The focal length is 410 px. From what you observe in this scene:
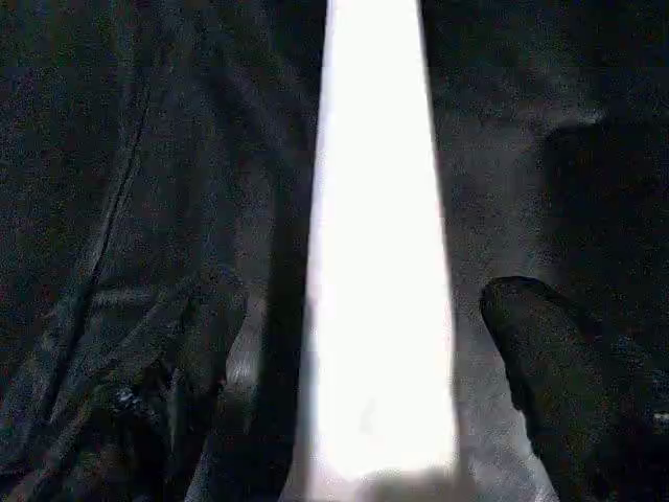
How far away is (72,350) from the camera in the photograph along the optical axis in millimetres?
117

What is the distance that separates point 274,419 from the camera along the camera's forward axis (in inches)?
4.48

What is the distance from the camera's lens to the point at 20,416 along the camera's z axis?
0.111 meters

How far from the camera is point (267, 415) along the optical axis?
0.375 feet

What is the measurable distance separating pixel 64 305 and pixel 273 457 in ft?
0.246

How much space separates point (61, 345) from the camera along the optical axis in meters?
0.117

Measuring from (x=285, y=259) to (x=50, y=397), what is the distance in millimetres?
75

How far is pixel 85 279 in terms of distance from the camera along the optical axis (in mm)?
123

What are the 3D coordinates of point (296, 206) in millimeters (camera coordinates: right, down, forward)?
(-12, -16, 134)

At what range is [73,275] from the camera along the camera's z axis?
123mm

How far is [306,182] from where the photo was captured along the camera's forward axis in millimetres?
136

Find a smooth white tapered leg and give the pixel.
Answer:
[378, 261]

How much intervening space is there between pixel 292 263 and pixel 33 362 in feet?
0.255

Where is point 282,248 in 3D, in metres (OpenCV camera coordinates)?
(-0.016, -0.002, 0.129)
